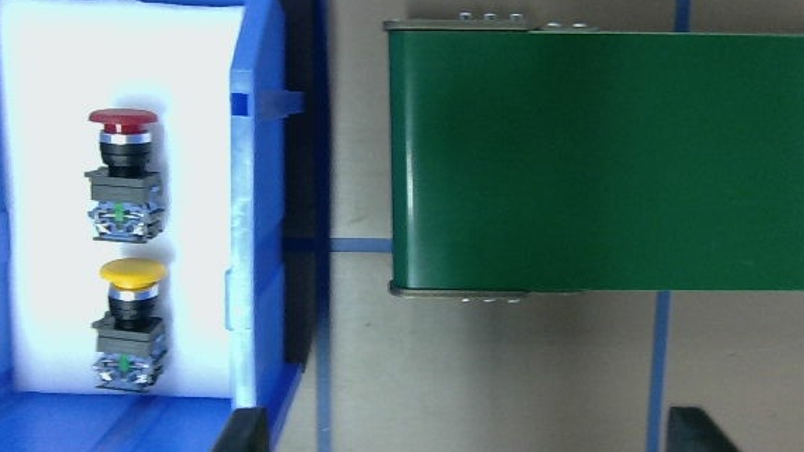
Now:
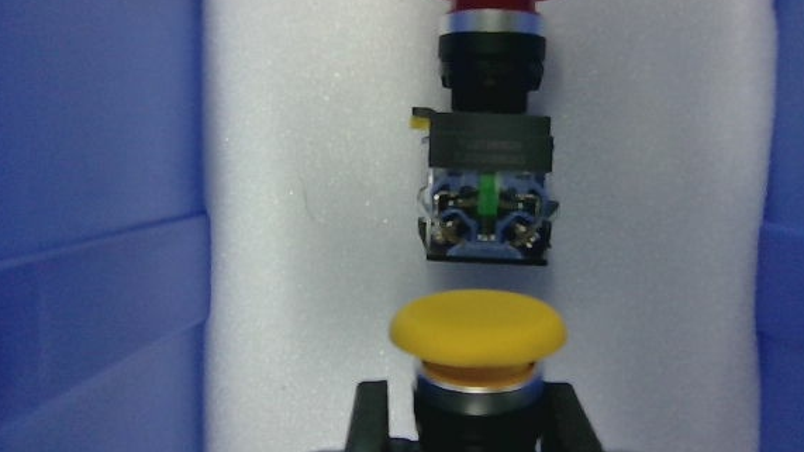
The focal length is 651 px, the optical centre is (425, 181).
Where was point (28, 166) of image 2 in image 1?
out of view
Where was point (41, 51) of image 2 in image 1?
out of view
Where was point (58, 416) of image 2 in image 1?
out of view
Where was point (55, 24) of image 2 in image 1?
out of view
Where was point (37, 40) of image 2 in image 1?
out of view
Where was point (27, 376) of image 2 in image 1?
out of view
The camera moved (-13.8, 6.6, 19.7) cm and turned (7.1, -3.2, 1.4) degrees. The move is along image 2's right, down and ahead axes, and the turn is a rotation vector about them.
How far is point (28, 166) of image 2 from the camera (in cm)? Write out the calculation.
In image 1: out of view, so can't triangulate
Estimated depth ≈ 12.4 cm
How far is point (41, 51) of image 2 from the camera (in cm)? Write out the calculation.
In image 1: out of view, so can't triangulate
Estimated depth ≈ 12.8 cm
